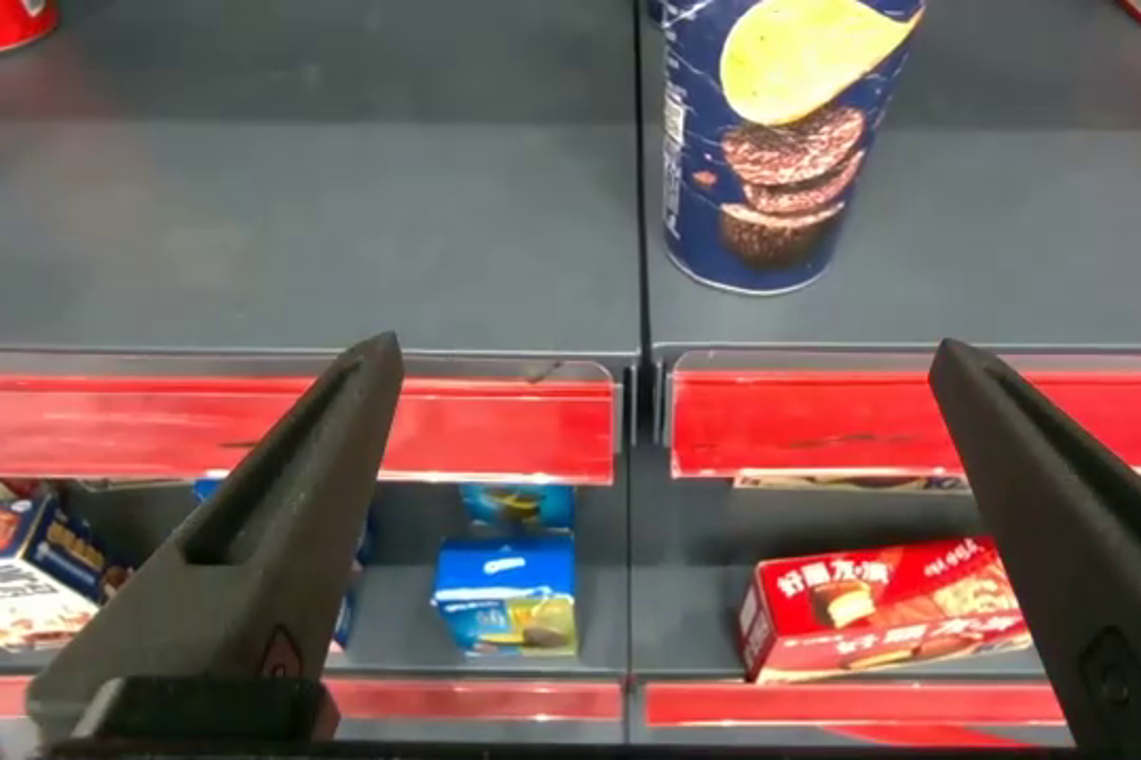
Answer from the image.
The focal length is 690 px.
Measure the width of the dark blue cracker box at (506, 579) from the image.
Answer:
0.096 m
